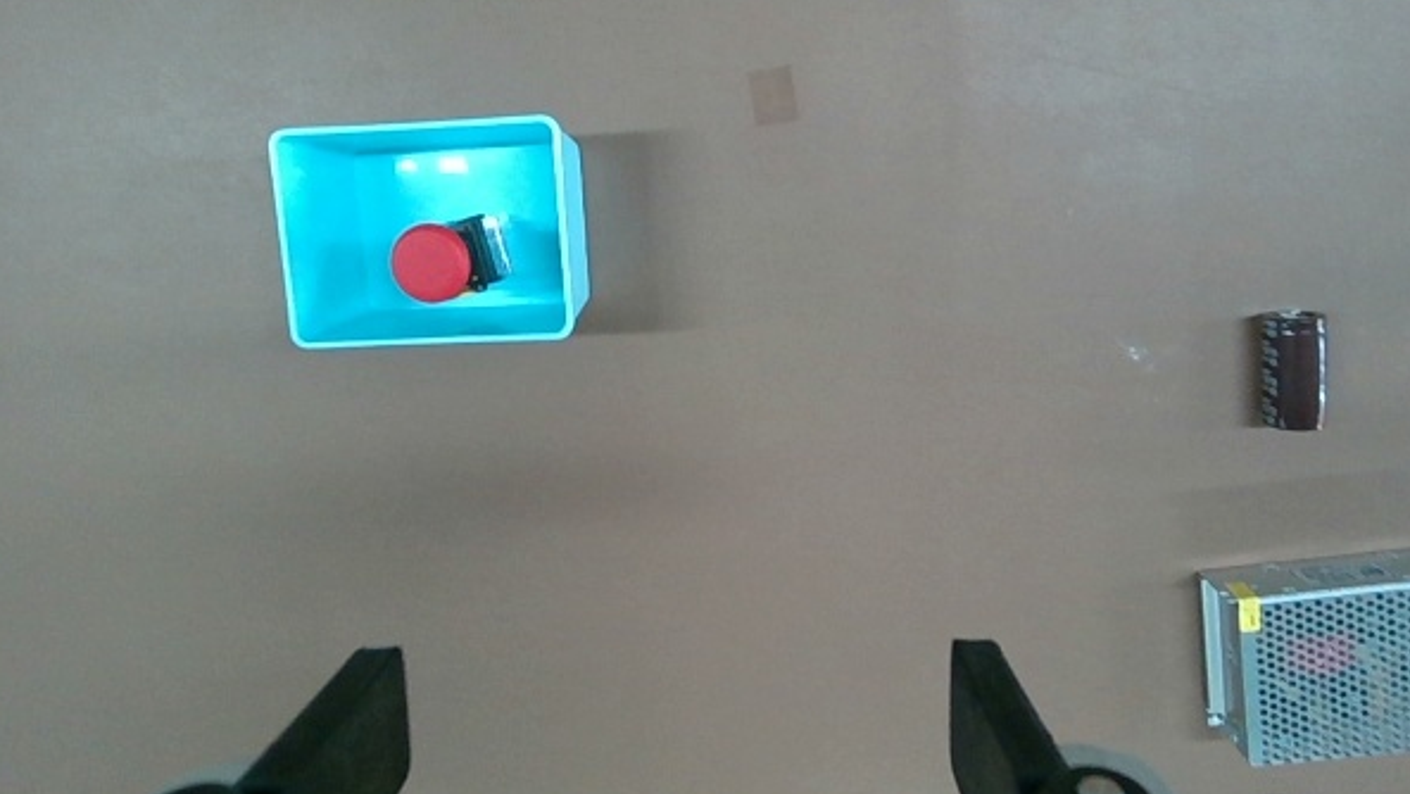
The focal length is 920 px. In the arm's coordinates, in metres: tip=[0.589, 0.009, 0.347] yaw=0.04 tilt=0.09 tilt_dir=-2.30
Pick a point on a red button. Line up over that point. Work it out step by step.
Red button: at (429, 262)
Where the gripper would land: (764, 329)
Gap right in the image ~ -0.157 m
Gap up in the image ~ 0.047 m
Image right, in the arm's axes = (cos(yaw), sin(yaw)) = (cos(0.04), sin(0.04)) = (0.999, 0.040)
Image up, in the arm's axes = (-sin(yaw), cos(yaw)) = (-0.040, 0.999)
Move = gap right * image right + gap up * image up = -0.157 * (0.999, 0.040) + 0.047 * (-0.040, 0.999) = (-0.159, 0.041) m
Target = tip + move = (0.589, 0.009) + (-0.159, 0.041) = (0.430, 0.050) m
Length of the move = sqrt((-0.159)**2 + 0.041**2) = 0.164 m
Lined up before the move (within 0.02 m)? 0.164 >= 0.02, so no
